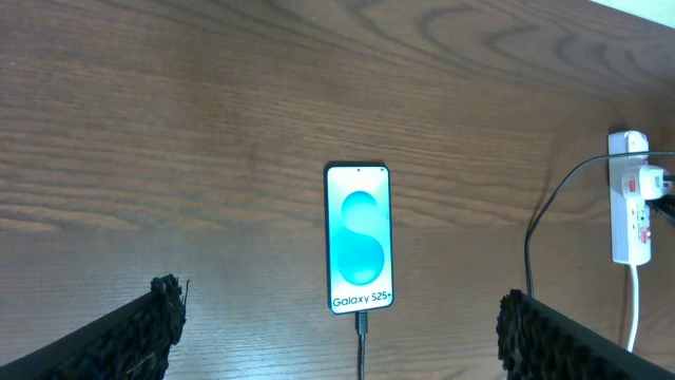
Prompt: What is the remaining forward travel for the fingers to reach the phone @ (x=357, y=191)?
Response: roughly 10.3 in

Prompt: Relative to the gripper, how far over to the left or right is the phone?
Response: right by 0.7 in

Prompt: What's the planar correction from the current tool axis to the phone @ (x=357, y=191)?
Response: right by 0.7 in / down by 3.7 in

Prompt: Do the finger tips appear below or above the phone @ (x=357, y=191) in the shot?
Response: below

